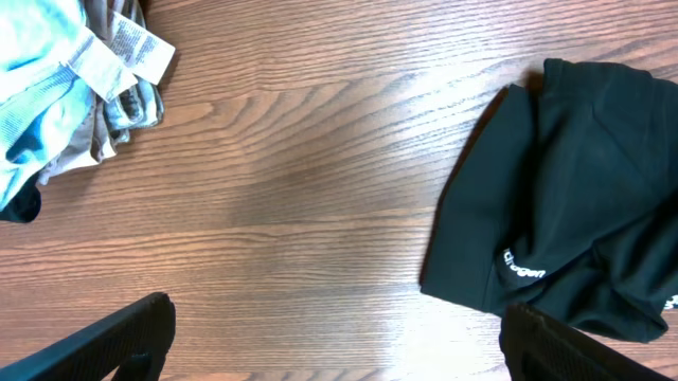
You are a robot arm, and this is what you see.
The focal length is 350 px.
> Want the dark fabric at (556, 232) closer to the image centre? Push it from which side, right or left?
Right.
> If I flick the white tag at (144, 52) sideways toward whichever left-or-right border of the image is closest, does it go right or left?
Left.
